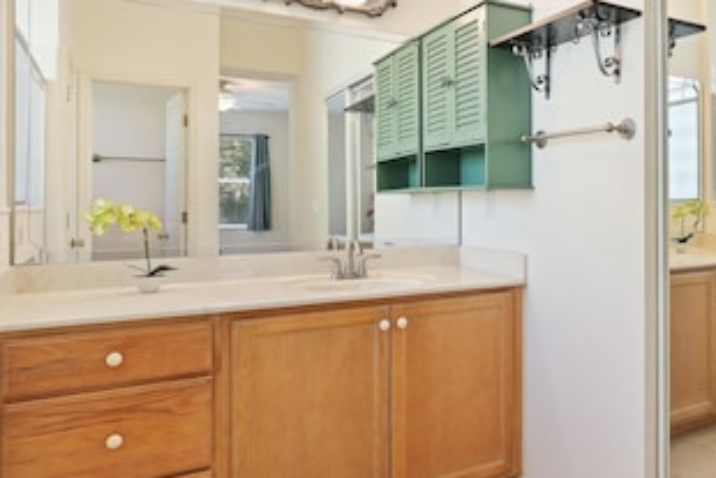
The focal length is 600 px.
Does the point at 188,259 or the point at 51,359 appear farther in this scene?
the point at 188,259

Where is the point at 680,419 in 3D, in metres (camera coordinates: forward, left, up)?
(1.76, -1.03, -0.58)

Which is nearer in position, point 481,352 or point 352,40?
point 481,352

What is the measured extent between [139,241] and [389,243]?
100 cm

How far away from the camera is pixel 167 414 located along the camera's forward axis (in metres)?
1.98

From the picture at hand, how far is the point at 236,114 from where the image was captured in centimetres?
260

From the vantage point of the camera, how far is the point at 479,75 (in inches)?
88.4

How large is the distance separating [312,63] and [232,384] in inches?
54.9

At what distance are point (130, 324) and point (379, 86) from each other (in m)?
1.50

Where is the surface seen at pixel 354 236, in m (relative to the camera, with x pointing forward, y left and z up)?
(2.82, -0.02, 0.02)

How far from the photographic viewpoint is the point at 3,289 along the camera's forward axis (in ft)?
7.30

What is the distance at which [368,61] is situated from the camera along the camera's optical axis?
2.81 meters

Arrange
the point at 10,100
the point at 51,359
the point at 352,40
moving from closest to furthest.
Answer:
the point at 51,359, the point at 10,100, the point at 352,40

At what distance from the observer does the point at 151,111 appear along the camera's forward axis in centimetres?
249

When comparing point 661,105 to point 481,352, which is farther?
point 481,352

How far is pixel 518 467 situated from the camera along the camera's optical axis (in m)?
2.38

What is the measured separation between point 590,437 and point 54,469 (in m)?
1.59

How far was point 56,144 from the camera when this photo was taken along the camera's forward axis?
7.88 feet

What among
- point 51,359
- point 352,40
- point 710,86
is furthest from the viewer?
point 352,40

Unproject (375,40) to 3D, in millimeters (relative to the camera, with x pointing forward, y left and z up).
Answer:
(2798, -104, 937)

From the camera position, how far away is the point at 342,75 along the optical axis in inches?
109

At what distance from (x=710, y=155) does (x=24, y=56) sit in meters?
2.28

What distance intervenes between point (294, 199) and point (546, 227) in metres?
1.10
